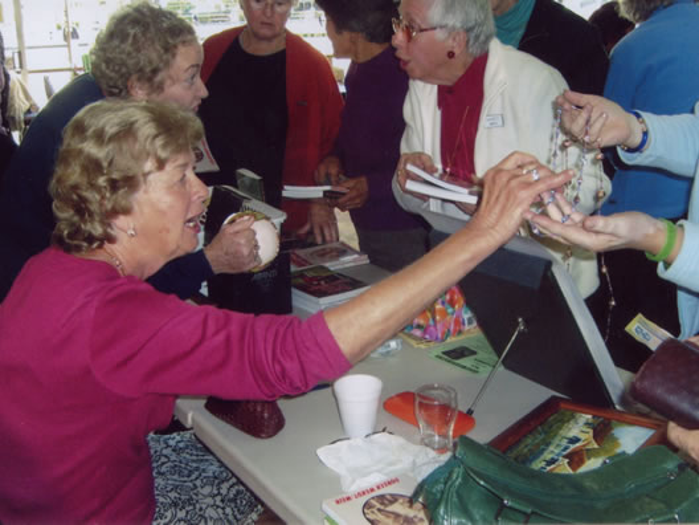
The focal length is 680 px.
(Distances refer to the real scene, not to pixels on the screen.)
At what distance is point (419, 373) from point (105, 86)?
1.31 m

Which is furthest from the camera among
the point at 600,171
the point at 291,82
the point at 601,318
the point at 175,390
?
the point at 291,82

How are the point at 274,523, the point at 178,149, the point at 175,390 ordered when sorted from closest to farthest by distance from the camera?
the point at 175,390 → the point at 178,149 → the point at 274,523

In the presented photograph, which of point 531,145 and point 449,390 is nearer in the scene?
point 449,390

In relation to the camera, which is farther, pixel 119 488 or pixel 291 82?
pixel 291 82

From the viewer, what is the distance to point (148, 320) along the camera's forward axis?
3.96 feet

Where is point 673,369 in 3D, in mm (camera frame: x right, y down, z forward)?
(506, 167, 1072)

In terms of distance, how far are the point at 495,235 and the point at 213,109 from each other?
7.68 ft

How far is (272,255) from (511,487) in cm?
115

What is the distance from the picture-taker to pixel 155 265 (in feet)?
5.10

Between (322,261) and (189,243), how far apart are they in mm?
1069

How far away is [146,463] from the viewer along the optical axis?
1.51 meters

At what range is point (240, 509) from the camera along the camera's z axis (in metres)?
1.70

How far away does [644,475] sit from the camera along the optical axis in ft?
3.30

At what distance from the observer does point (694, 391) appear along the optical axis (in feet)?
3.48

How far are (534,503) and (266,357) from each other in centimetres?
51

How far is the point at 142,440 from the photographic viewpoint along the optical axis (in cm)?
147

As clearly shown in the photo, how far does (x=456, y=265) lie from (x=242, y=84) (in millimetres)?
2335

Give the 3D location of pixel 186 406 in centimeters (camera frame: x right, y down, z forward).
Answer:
(-40, 35, 168)

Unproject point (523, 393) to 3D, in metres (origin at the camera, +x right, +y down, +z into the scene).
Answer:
(0.42, 0.32, 1.67)

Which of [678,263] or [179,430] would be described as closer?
[678,263]

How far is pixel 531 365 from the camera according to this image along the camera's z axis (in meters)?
1.68

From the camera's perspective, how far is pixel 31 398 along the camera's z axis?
1.29m
